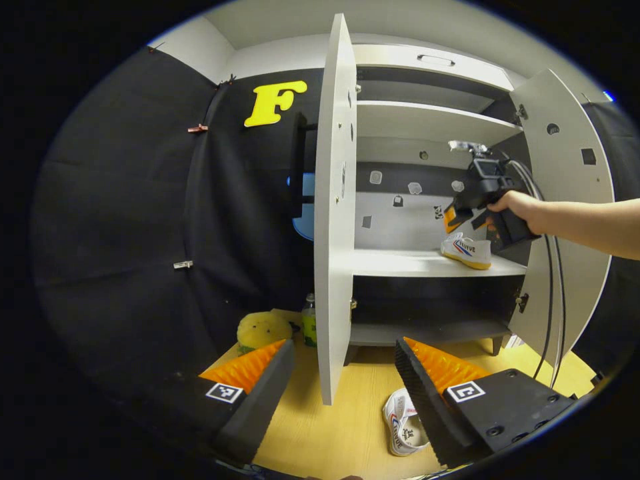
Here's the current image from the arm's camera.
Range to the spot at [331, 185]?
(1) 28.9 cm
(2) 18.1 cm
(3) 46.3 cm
2
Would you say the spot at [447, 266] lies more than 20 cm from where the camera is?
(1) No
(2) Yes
2
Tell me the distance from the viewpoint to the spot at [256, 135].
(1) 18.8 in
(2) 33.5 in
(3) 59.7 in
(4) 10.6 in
2
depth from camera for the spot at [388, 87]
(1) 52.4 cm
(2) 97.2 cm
1
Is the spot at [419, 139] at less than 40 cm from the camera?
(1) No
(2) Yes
1
